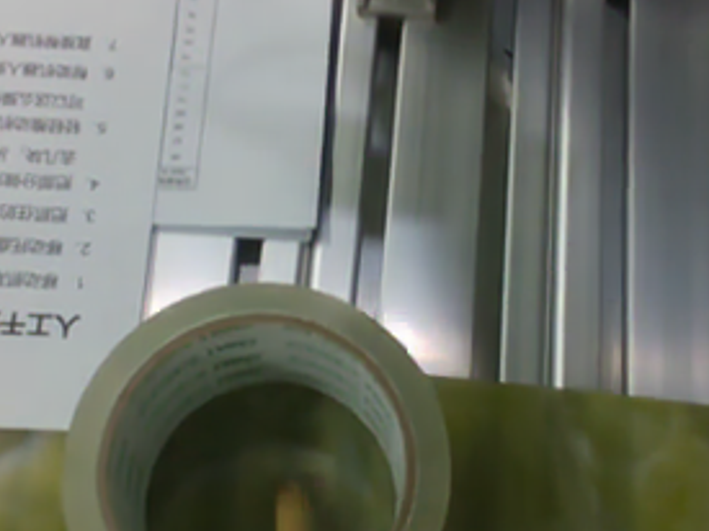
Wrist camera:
Q: Quick one: depth of point (284, 91)?
A: 39.9cm.
Q: So how far away from us is point (591, 57) in this picture?
A: The camera is 40.6cm from point (591, 57).
Q: In the actual world, point (155, 400) is how far from point (282, 354)?
A: My estimate is 3.8cm.
Q: Compute the depth of point (55, 488) in camera coordinates.
A: I'd estimate 35.0cm.
Q: Give the depth of point (155, 400) relative to the camera.
A: I'd say 32.3cm.
Q: Point (666, 527) — depth?
A: Maybe 34.7cm.
Q: What's the depth to point (483, 308)?
A: It's 37.2cm away.
